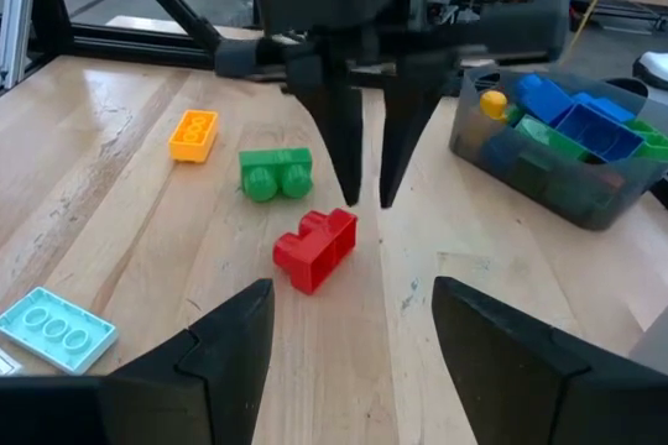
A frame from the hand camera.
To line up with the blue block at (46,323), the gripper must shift left.
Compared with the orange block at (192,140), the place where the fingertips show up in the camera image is lower.
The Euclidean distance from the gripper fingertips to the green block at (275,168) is 24.9 cm.
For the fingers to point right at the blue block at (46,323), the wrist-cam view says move down.
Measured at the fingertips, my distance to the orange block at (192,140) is 31.0 cm.
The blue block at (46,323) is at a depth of 23.7 cm.
